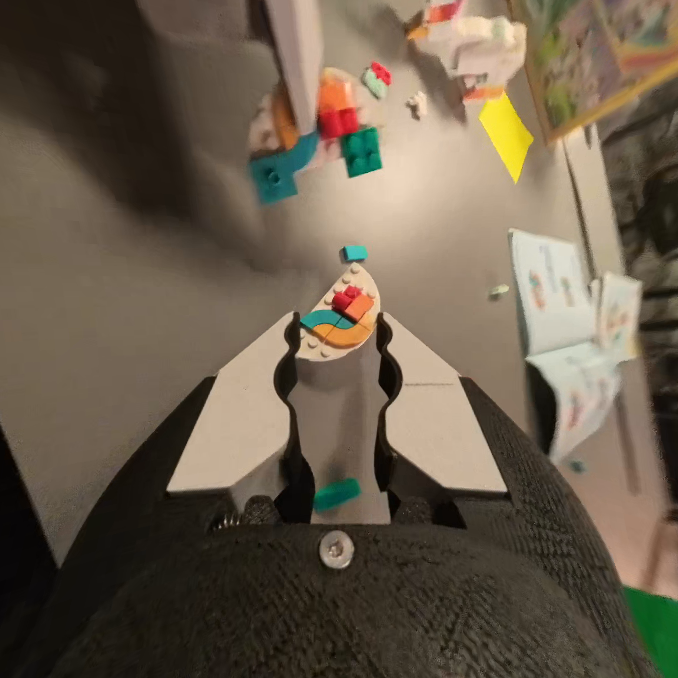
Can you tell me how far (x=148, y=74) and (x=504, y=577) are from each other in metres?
0.203

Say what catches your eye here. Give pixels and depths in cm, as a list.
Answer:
- white half-disc plate [339,318]: 14.7 cm
- open instruction booklet [561,326]: 33.3 cm
- grey table [138,256]: 12.0 cm
- small teal tile [354,253]: 17.9 cm

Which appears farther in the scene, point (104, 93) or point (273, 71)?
point (273, 71)

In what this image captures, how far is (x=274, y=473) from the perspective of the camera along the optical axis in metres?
0.069

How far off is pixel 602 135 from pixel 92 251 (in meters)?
2.540

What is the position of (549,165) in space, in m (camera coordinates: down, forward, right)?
(-0.215, 0.374, 0.261)

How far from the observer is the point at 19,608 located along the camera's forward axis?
0.303 feet

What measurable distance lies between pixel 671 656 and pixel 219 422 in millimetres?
451

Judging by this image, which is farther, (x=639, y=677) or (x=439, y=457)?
(x=439, y=457)

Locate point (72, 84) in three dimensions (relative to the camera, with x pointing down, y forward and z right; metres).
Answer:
(-0.096, 0.114, -0.101)

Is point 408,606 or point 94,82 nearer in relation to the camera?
point 408,606

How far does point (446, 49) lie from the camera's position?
10.31 inches

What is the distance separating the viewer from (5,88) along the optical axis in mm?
104

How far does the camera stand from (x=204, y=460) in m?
0.069

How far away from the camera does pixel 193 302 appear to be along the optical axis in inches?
5.12

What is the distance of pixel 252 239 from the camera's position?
0.148 meters

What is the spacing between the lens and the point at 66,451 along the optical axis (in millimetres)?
102
